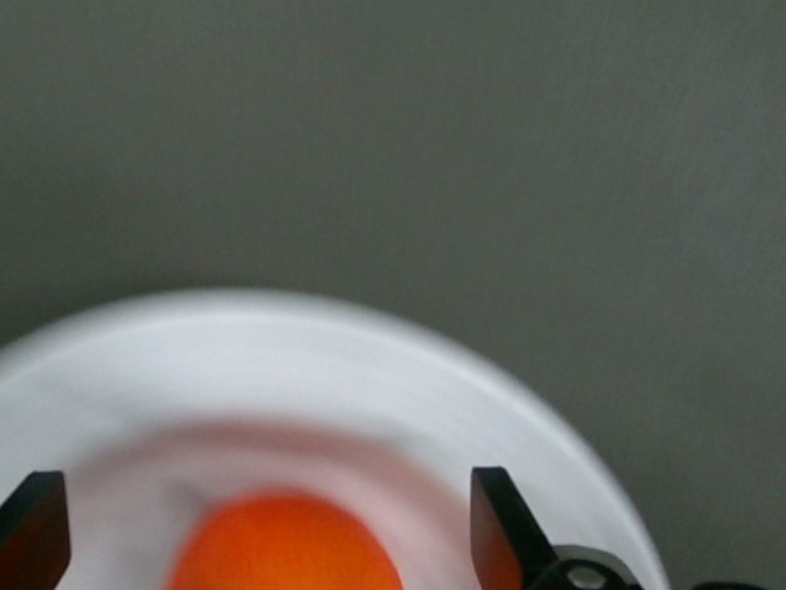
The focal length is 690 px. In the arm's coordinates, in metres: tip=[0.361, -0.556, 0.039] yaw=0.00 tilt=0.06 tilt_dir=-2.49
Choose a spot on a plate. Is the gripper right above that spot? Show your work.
Plate: at (173, 405)
Spot straight below the gripper: (281, 469)
Error right in the picture ≈ -0.027 m
Error up in the picture ≈ 0.021 m
Picture right, in the arm's axes = (cos(yaw), sin(yaw)) = (cos(0.00), sin(0.00)) = (1.000, 0.000)
Picture up, in the arm's axes = (-sin(yaw), cos(yaw)) = (0.000, 1.000)
Move = error right × picture right + error up × picture up = -0.027 × (1.000, 0.000) + 0.021 × (0.000, 1.000) = (-0.027, 0.021) m
Goal = tip + move = (0.361, -0.556) + (-0.027, 0.021) = (0.334, -0.535) m
Distance to move = √((-0.027)² + 0.021²) = 0.034 m
Lined up (within 0.02 m)? 0.034 ≥ 0.02, so no
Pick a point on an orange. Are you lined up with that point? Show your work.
Orange: at (284, 585)
Spot straight below the gripper: (281, 469)
Error right in the picture ≈ 0.003 m
Error up in the picture ≈ -0.016 m
Picture right, in the arm's axes = (cos(yaw), sin(yaw)) = (cos(0.00), sin(0.00)) = (1.000, 0.000)
Picture up, in the arm's axes = (-sin(yaw), cos(yaw)) = (0.000, 1.000)
Move = error right × picture right + error up × picture up = 0.003 × (1.000, 0.000) + (-0.016) × (0.000, 1.000) = (0.003, -0.016) m
Goal = tip + move = (0.361, -0.556) + (0.003, -0.016) = (0.364, -0.572) m
Distance to move = √(0.003² + (-0.016)²) = 0.016 m
Lined up (within 0.02 m)? 0.016 < 0.02, so yes
